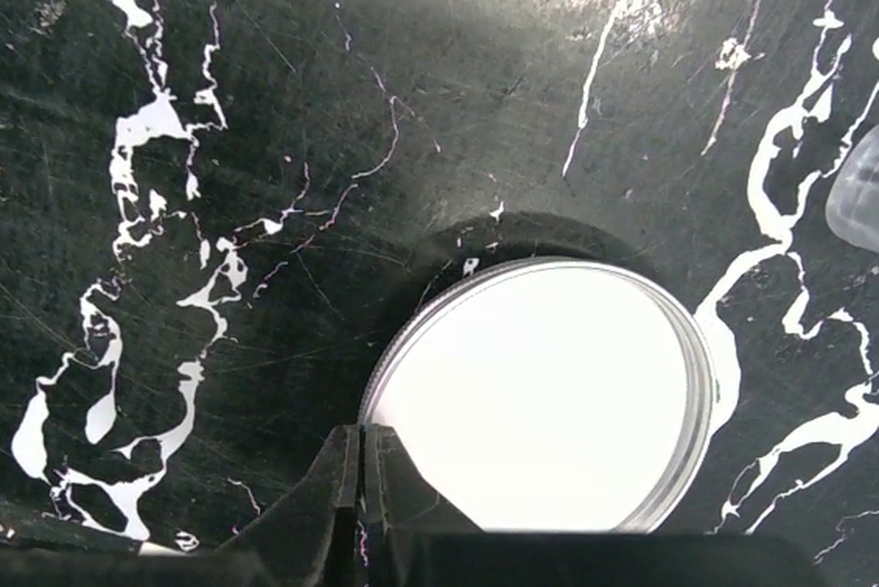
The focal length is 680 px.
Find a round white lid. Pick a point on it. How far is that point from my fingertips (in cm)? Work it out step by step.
Where the fingertips would meet: pixel (364, 440), depth ≈ 14.9 cm
Round white lid: pixel (529, 386), depth ≈ 16.0 cm
Forward = object depth − fingertip depth = 16.0 − 14.9 = 1.1 cm
Right of the fingertips ≈ 3.9 cm
Down from the fingertips ≈ -1.1 cm
Distance = √(forward² + right² + down²) = √(1.1² + 3.9² + (-1.1)²) = 4.2 cm
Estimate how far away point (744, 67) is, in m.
0.134
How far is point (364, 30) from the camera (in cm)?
12.9
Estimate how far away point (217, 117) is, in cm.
13.5
